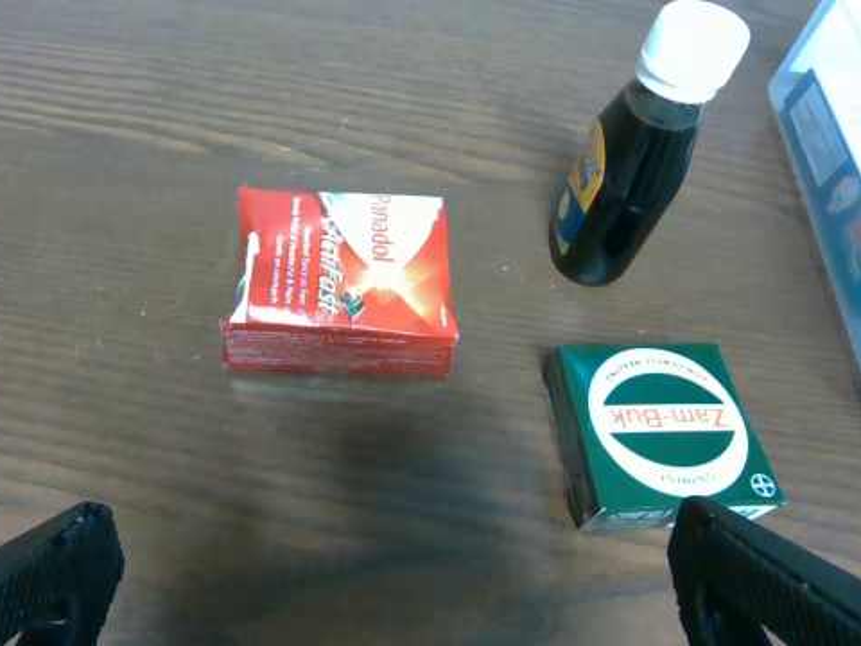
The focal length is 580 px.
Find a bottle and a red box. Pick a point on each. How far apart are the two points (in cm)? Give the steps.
Bottle: at (625, 178), depth ≈ 22.1 cm
Red box: at (343, 311), depth ≈ 20.9 cm
Offset across the image ≈ 11.8 cm
Depth offset = 22.1 - 20.9 = 1.2 cm
Distance = √(offset across the image² + depth offset²) = √(11.8² + 1.2²) = 11.9 cm
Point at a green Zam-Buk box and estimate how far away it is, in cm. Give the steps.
Position in the image: (657, 438)
Edges: (561, 441), (748, 423)
Apparent span = √((748 - 561)² + (441 - 423)²) = 188 px
Physical span ≈ 6.5 cm
Distance from the camera = focal length · physical span / apparent span = 580 · 6.5 / 188 = 20.1 cm
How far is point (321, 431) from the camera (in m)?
0.216
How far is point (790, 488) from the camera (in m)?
0.219
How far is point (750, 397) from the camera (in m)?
0.240
